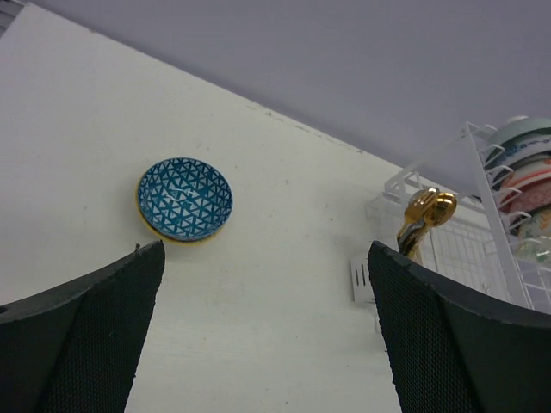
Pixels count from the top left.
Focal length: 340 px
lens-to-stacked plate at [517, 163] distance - 0.451 meters
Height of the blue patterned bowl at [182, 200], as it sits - 0.068 meters
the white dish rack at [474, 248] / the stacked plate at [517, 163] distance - 0.430 meters
